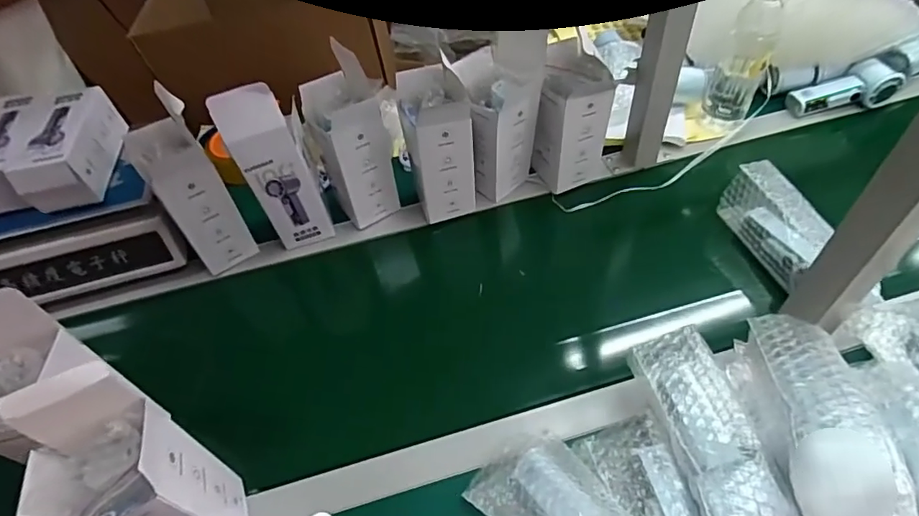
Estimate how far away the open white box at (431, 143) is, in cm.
69.0
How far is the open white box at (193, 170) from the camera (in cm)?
65.5
